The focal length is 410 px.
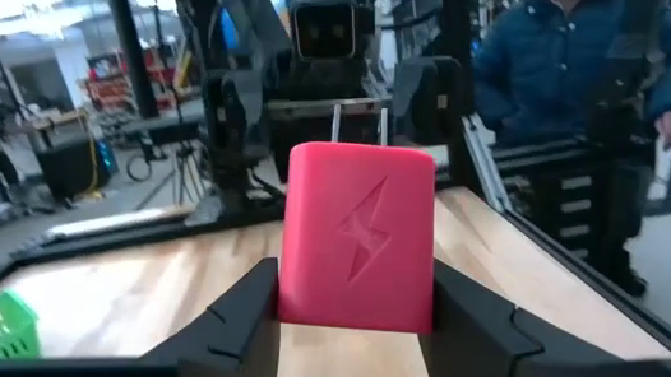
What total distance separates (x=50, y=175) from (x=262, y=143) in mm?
4415

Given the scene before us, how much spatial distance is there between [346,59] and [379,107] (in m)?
0.042

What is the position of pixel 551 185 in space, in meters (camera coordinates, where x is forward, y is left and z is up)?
(0.648, -0.330, 0.005)

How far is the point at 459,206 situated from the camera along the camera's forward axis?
584 millimetres

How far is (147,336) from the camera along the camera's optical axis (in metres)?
0.401

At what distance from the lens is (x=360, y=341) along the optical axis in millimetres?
351

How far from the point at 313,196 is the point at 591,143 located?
0.724 metres

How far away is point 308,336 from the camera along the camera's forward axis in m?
0.367

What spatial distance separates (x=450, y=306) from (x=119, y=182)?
4936 millimetres

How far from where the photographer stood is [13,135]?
3.905 meters

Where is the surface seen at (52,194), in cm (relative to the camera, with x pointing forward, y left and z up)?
(381.9, 272.9, -5.4)

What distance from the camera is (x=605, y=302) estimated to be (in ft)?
1.164

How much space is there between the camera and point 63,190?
12.686 ft

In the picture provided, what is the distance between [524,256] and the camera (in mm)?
441

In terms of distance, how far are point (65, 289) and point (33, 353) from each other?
17.7 cm

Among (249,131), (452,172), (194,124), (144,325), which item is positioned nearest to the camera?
(249,131)

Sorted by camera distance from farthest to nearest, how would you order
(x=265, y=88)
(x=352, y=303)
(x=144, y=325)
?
(x=144, y=325)
(x=265, y=88)
(x=352, y=303)

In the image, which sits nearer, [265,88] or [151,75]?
[265,88]

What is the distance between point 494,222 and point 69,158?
4.405m

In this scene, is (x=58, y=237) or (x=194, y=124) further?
(x=194, y=124)

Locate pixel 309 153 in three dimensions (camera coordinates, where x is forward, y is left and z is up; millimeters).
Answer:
(85, 5, 7)

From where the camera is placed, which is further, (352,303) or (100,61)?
(100,61)

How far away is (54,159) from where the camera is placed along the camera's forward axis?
378.9 cm
